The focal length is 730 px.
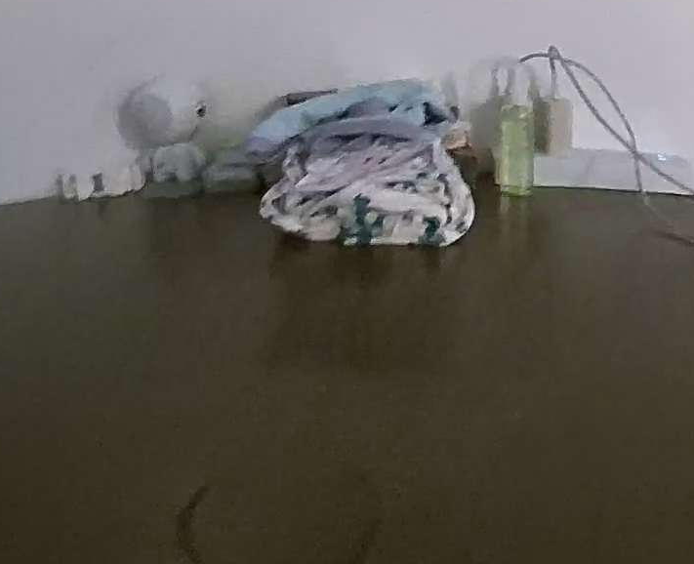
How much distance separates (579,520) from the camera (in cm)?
25.2

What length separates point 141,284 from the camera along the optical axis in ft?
1.693

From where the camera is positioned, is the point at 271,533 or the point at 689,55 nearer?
the point at 271,533

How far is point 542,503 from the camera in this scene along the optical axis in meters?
0.263

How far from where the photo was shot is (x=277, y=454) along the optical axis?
303 mm

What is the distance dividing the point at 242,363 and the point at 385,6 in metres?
0.503

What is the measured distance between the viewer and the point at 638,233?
22.72 inches

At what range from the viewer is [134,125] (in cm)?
77.8

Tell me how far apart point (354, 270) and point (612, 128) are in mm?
402

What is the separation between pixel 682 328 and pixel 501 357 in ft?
0.414

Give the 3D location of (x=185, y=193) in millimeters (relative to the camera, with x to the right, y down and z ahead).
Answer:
(-168, -97, 763)

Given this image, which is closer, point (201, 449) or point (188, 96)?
point (201, 449)

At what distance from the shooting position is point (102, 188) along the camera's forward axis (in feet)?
2.652

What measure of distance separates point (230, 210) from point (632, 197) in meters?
0.390

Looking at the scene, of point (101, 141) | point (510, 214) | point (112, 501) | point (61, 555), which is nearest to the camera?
point (61, 555)

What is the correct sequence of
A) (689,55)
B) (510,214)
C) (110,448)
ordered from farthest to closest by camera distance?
(689,55)
(510,214)
(110,448)

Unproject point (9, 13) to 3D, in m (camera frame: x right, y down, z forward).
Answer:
(-0.389, -0.348, 0.781)

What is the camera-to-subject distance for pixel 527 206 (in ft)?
2.133

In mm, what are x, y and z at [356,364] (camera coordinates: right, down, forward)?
(5, 42, 377)

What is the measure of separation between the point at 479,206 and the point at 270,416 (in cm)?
37.5

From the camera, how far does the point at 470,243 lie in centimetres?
55.1

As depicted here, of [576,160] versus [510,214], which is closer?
[510,214]

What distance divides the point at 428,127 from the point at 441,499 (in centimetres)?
33.6
